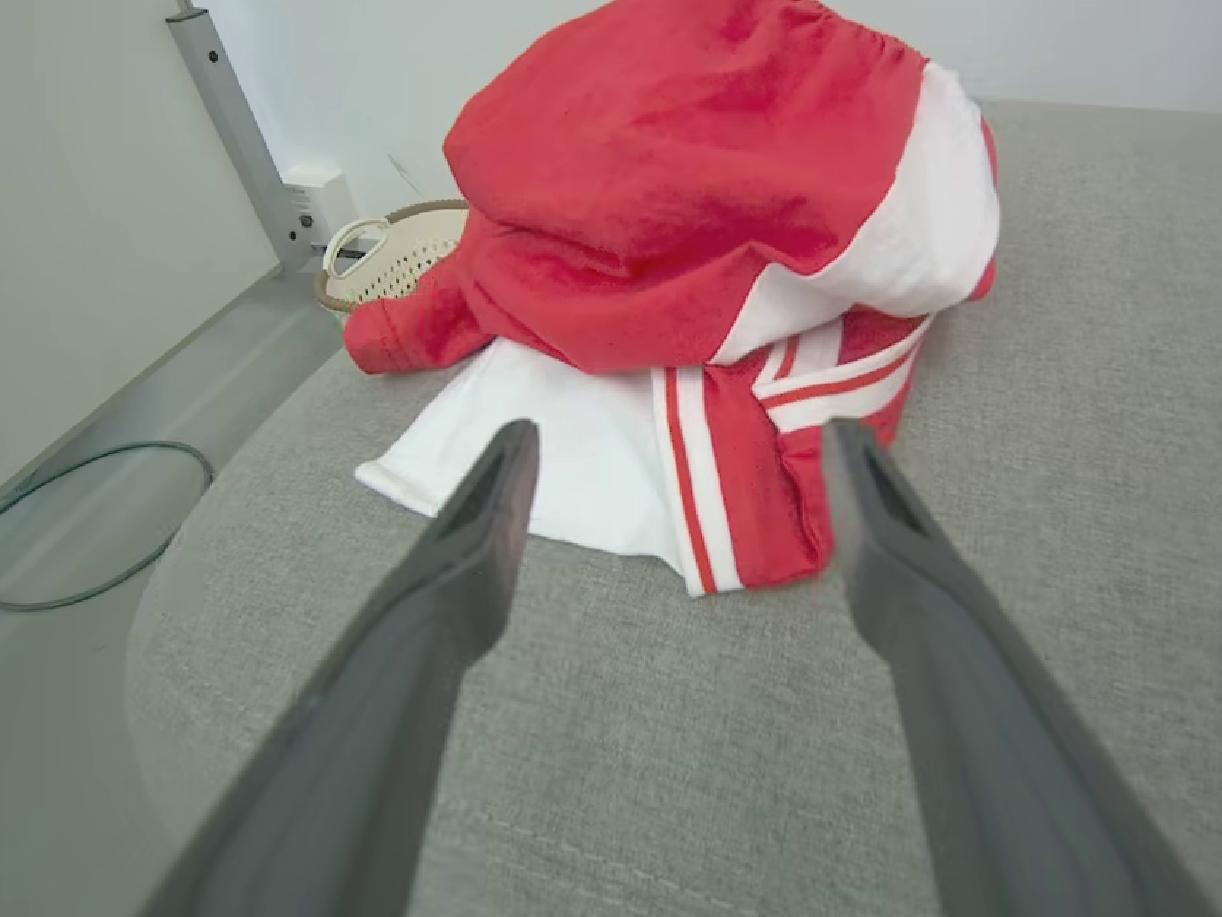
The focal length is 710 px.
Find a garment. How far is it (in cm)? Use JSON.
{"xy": [720, 155], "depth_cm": 20.0}
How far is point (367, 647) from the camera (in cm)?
7.0
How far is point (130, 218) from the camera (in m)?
0.671
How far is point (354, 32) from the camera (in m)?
0.704
